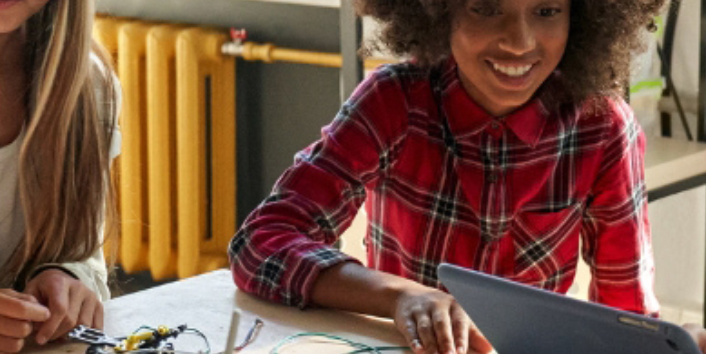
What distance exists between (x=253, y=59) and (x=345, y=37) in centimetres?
64

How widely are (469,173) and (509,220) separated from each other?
0.08 meters

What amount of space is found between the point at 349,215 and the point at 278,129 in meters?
1.29

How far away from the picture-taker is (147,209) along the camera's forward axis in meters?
2.92

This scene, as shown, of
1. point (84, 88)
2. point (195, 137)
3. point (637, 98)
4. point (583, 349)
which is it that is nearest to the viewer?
point (583, 349)

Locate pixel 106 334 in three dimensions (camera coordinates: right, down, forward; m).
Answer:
(-0.26, 0.16, 1.32)

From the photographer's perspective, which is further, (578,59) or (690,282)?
(690,282)

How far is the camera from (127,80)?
281cm

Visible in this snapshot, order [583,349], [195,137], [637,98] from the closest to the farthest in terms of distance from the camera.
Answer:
[583,349] < [637,98] < [195,137]

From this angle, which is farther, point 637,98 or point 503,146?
point 637,98

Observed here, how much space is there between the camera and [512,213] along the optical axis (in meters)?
1.61

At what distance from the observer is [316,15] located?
8.85 ft

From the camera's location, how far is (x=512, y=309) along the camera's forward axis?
989 millimetres

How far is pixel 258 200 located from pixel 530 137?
1.41 m

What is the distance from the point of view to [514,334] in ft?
3.37

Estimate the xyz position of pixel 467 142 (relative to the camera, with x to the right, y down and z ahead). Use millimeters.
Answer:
(146, -44, 1601)

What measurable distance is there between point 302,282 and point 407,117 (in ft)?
1.03

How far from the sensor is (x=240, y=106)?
2863 millimetres

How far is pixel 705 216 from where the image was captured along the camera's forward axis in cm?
247

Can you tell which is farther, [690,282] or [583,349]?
[690,282]

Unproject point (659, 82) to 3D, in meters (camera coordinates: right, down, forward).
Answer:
(0.56, -0.17, 2.27)

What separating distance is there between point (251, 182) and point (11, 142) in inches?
53.6

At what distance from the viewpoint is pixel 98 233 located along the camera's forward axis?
1600mm
